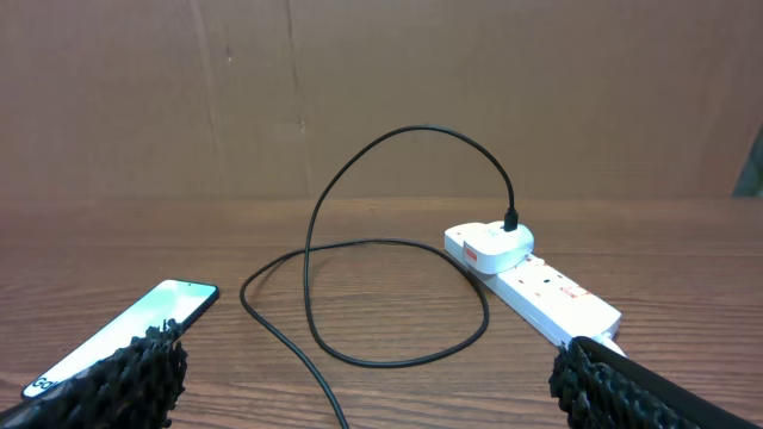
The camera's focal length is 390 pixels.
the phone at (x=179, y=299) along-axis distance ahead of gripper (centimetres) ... 25.3
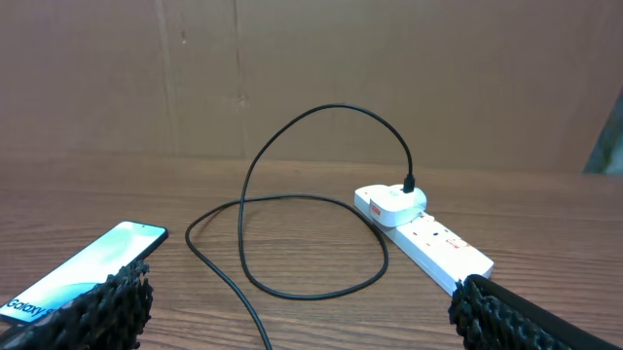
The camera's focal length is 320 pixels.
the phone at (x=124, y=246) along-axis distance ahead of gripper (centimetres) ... 23.6
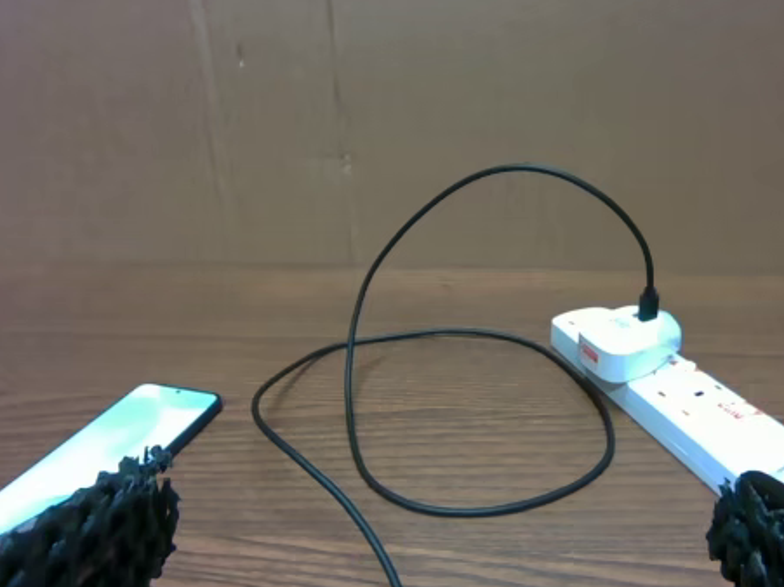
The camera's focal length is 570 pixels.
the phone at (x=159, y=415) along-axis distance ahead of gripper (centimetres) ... 25.1
